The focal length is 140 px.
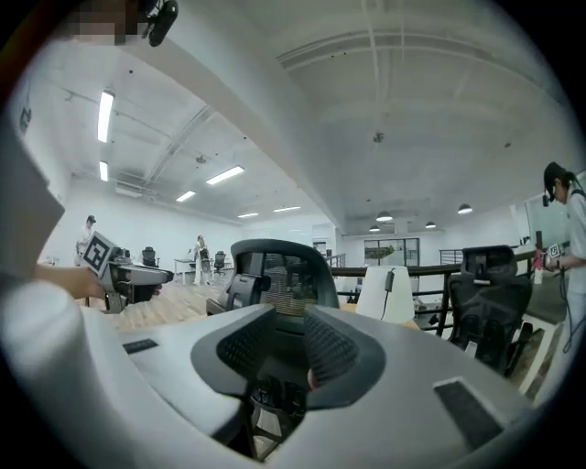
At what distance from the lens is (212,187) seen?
4411mm

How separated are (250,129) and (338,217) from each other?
375.2cm

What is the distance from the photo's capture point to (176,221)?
4.587 metres

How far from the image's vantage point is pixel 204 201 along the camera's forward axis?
5294mm

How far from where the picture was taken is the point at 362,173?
10.995 ft

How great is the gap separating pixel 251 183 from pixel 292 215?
2.103 meters

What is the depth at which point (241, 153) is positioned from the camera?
115.11 inches

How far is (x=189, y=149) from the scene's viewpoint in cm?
246.1

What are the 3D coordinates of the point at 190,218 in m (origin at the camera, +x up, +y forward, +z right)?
(0.653, 5.108, -4.381)

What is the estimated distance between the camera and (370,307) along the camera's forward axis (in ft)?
1.273

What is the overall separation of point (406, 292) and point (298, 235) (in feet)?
16.794

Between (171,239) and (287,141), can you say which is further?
(171,239)

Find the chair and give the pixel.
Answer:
(284, 275)

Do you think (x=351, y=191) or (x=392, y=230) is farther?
(x=392, y=230)

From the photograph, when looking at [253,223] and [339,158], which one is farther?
[253,223]

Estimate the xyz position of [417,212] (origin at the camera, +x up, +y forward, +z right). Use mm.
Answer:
(892, 4521, 5100)

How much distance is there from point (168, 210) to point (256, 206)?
146.74 inches

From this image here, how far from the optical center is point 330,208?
3252mm
